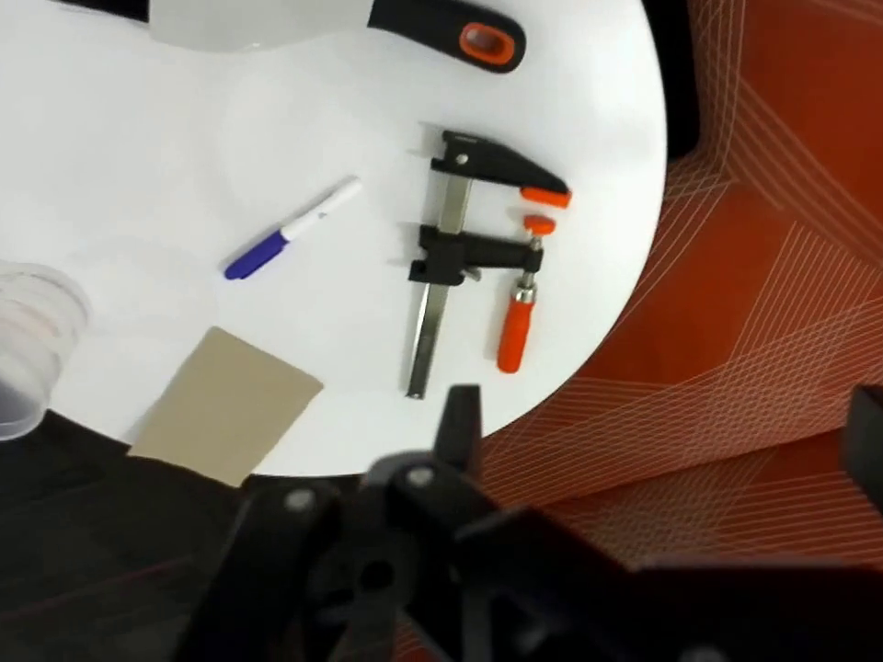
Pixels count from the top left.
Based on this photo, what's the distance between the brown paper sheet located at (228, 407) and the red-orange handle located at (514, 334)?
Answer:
0.272 metres.
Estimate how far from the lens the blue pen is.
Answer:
0.532 metres.
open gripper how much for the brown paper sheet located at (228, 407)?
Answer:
0.109 metres.
